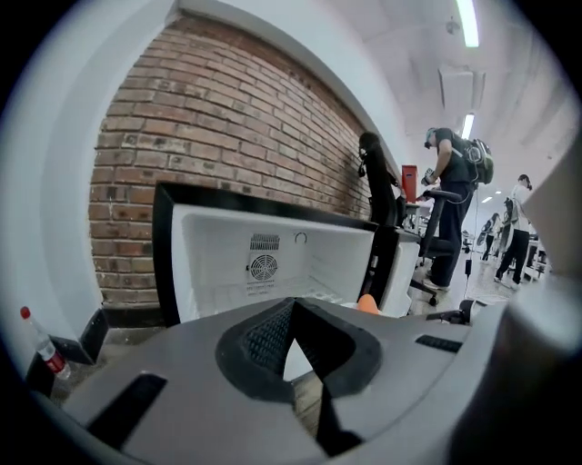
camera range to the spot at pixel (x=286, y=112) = 0.561m
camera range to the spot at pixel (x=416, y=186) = 1.211m
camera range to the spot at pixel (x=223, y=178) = 0.458m
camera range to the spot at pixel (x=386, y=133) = 1.158m
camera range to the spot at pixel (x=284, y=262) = 0.433m
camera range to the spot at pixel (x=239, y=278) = 0.361m
